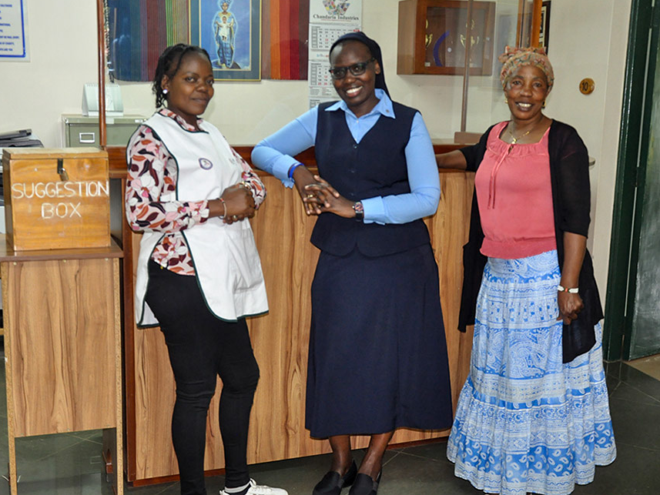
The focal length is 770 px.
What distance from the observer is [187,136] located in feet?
7.54

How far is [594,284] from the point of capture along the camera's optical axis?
255 centimetres

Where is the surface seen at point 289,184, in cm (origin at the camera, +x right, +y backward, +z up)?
(-13, -258, 21)

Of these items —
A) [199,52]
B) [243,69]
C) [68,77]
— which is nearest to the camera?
[199,52]

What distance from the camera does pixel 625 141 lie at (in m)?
4.04

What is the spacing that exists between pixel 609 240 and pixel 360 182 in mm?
2213

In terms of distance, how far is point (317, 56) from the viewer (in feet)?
9.37

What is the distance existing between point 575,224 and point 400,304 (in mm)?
623

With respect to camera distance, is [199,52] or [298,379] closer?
[199,52]

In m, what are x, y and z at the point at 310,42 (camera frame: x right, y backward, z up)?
(-0.07, -2.85, 0.75)

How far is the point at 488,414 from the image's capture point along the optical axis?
2.62 meters

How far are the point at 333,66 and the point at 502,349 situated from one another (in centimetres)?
108

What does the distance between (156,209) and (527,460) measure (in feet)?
4.77

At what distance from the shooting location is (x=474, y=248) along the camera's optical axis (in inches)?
108

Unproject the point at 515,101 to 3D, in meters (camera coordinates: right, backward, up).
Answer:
(0.59, -2.44, 0.46)

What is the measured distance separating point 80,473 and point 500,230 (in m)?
1.80

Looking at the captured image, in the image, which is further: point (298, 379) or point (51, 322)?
point (298, 379)

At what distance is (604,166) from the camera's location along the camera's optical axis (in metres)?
4.12

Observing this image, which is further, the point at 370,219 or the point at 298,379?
the point at 298,379

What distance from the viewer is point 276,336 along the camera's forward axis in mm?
2847

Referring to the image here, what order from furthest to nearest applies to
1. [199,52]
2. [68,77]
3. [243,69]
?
[68,77] > [243,69] > [199,52]

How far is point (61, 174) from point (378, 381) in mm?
1224

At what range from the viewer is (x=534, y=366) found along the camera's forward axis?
251 cm
